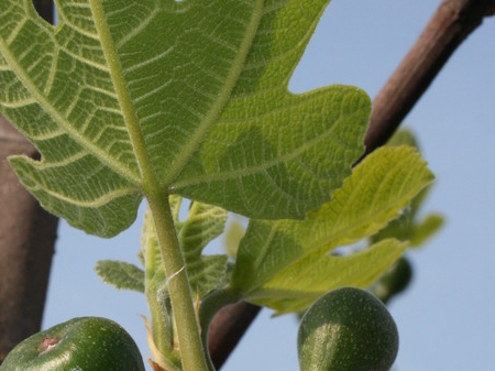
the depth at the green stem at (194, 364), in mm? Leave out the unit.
325
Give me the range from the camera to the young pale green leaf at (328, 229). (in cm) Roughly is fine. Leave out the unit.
37
